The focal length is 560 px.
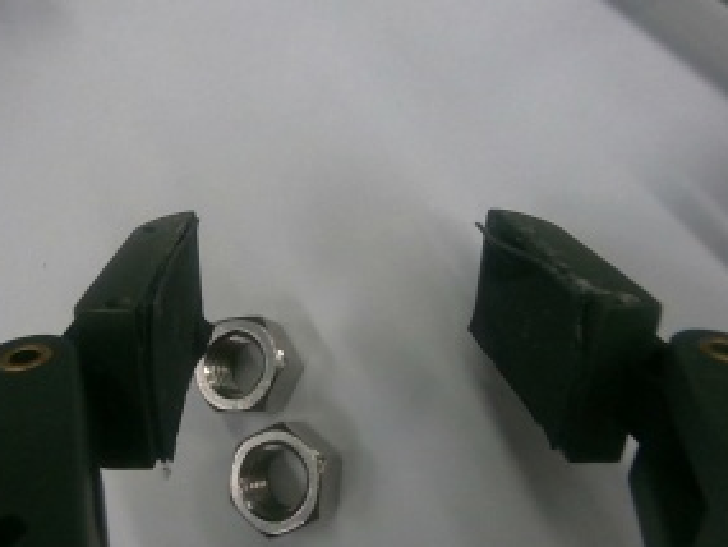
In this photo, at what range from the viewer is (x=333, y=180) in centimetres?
13.6

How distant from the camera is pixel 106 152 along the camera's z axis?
159mm

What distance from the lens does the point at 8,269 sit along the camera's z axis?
15.8cm

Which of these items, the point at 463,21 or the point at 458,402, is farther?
the point at 463,21

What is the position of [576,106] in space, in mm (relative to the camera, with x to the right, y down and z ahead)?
(45, -36, 125)

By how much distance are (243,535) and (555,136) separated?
0.359 ft

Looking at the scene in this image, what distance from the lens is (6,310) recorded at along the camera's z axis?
0.507ft

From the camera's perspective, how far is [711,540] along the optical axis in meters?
0.059

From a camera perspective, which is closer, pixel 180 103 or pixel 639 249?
pixel 639 249

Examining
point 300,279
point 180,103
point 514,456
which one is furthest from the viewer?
point 180,103

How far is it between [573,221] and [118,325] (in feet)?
0.299

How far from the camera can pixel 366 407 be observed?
120mm

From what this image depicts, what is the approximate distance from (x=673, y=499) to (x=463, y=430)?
47mm

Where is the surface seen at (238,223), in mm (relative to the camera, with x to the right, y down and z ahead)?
(-32, -13, 140)

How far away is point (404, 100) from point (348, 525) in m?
0.097

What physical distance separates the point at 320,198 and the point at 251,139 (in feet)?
0.091

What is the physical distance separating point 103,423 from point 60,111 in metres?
0.138

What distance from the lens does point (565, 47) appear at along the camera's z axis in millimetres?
128

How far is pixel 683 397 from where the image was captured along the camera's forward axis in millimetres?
69

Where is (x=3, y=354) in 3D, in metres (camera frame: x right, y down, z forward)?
(-0.046, 0.010, 0.066)

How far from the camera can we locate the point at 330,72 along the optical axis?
144mm

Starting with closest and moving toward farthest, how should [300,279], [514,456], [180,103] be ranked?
[514,456], [300,279], [180,103]

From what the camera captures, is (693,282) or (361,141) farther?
(361,141)
